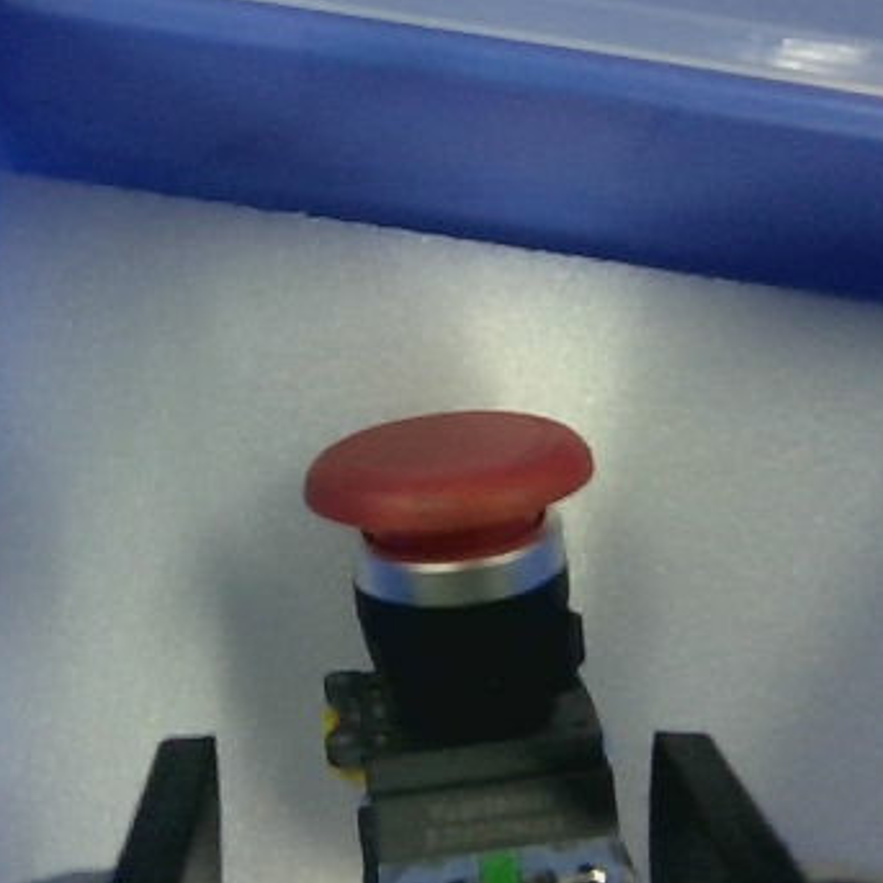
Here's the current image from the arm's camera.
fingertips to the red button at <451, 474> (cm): 4.4
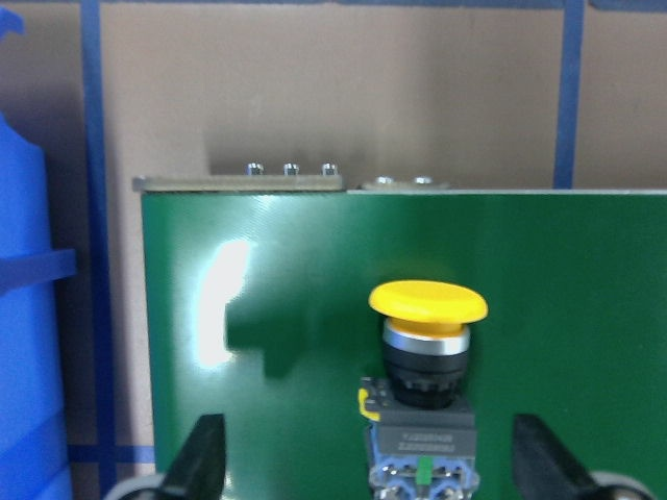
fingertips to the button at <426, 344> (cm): 3.4
